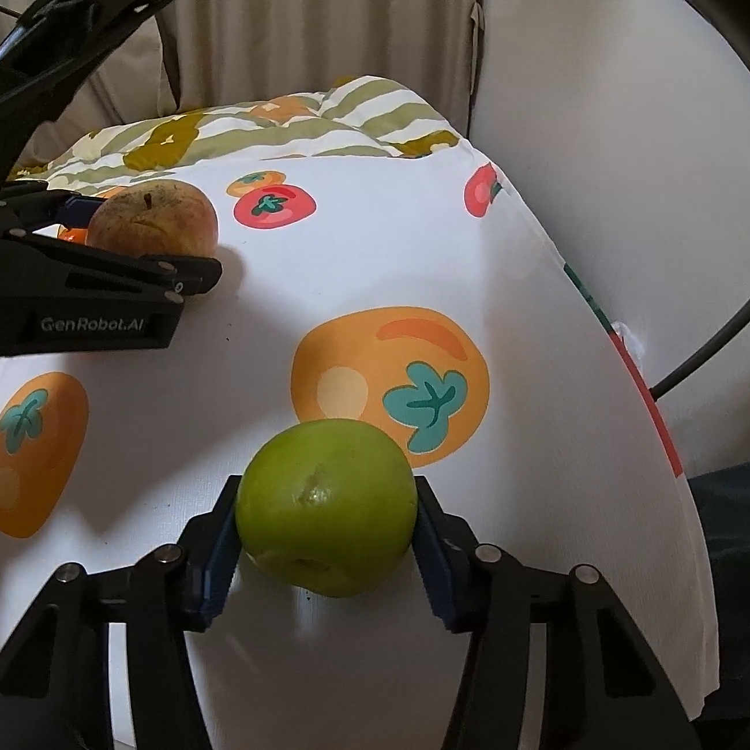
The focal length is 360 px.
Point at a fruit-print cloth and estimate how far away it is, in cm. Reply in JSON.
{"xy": [401, 295], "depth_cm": 17.8}
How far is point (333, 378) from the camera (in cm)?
15.5
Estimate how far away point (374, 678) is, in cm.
9.4
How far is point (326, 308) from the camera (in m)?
0.175
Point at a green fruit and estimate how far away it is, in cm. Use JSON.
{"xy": [327, 493], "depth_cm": 8.3}
